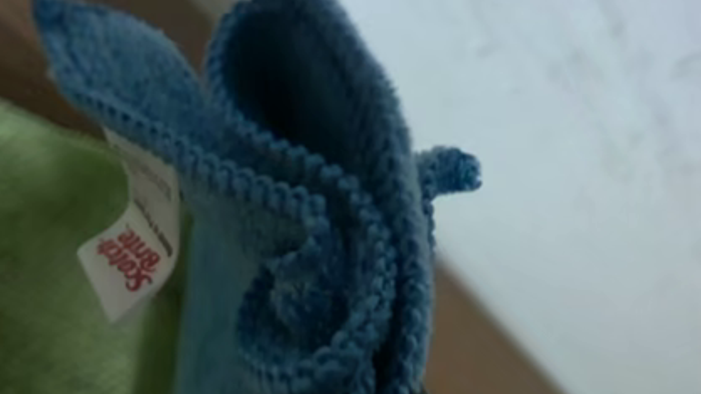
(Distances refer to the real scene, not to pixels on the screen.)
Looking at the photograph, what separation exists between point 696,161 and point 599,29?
0.321 ft

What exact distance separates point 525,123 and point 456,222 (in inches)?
3.73

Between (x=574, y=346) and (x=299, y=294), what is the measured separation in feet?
1.42

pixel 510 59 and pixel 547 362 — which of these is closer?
pixel 510 59

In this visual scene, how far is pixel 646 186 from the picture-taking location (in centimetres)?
30.0

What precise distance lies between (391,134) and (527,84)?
0.697 ft

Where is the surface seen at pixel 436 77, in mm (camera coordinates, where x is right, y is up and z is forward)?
(44, 61, 276)

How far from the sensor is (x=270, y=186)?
0.245ft

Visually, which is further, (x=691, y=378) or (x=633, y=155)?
(x=691, y=378)

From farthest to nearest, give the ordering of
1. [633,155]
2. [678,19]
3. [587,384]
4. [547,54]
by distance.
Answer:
[587,384]
[633,155]
[547,54]
[678,19]

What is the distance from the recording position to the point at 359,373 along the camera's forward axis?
68 mm

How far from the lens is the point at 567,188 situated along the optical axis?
1.035ft

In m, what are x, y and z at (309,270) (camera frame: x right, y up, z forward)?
(-0.006, -0.010, 0.074)

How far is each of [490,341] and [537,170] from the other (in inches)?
6.25

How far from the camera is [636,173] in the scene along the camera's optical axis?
11.61 inches

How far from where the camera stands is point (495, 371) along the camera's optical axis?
1.355 feet

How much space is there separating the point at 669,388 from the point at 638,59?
33.9 cm

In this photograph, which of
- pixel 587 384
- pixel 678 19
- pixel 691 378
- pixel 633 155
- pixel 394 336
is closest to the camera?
pixel 394 336

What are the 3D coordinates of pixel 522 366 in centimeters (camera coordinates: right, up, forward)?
(13.9, -13.7, 44.5)

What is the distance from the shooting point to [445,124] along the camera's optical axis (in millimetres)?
298

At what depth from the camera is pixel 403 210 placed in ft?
0.25

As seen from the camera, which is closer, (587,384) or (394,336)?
(394,336)

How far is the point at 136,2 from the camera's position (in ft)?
0.73
